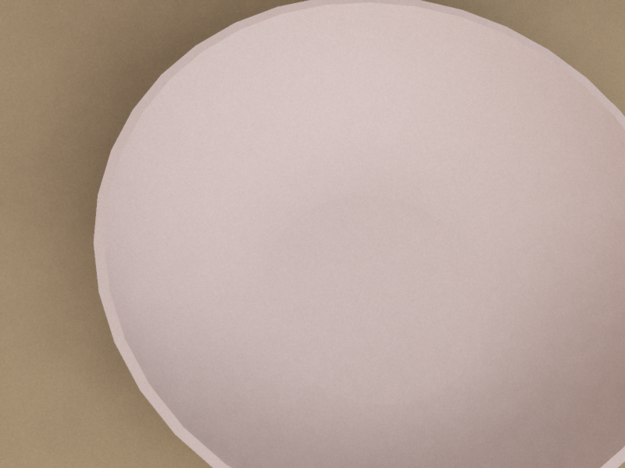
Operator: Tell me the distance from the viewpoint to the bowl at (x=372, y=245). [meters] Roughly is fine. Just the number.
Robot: 0.42
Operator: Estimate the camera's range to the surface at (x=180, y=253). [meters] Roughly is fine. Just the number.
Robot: 0.40
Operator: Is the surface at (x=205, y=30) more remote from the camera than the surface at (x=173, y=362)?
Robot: Yes
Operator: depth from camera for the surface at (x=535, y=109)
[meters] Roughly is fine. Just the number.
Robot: 0.43
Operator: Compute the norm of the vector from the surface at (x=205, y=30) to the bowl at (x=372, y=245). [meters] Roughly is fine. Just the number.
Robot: 0.10
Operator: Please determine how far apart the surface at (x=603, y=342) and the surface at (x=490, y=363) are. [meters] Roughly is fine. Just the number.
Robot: 0.04
